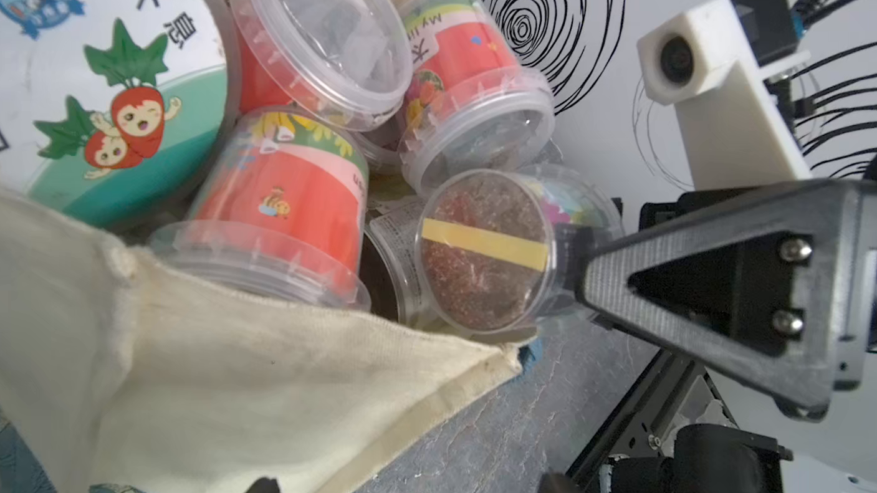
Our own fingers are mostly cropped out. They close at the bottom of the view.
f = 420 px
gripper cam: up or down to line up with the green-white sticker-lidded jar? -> Up
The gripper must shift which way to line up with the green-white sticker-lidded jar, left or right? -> Left
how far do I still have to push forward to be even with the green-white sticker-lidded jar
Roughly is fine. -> 5 cm
